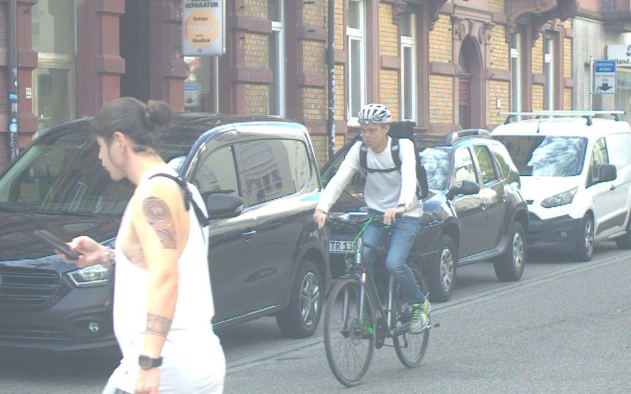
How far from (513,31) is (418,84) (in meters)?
5.30

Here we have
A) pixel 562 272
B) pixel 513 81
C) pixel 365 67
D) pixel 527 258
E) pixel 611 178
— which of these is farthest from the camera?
pixel 513 81

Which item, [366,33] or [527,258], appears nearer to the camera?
[527,258]

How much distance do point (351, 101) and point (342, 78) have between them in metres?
0.48

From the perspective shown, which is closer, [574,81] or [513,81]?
[513,81]

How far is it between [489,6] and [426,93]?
3.07 m

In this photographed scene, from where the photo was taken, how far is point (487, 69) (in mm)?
36965

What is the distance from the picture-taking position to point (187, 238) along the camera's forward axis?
5796 millimetres

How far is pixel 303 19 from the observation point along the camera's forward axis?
28656mm

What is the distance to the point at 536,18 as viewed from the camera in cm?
3830

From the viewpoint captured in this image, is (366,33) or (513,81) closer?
(366,33)

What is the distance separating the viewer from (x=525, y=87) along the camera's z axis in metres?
38.4

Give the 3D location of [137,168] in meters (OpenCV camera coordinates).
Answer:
(-0.55, -0.09, 6.07)

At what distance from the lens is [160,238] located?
5.85 metres

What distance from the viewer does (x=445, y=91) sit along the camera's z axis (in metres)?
33.8

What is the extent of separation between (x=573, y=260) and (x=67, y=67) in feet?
23.7

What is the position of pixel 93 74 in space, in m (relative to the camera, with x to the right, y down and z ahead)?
(-2.57, -1.41, 22.61)

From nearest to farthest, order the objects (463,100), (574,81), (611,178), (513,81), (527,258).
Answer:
(527,258) → (611,178) → (463,100) → (513,81) → (574,81)

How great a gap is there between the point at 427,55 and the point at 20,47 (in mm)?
13985

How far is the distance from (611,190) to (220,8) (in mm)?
5536

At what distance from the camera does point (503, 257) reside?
67.7 ft

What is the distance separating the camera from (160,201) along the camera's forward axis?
584cm

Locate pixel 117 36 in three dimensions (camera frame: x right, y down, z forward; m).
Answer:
(-2.29, -1.85, 22.64)
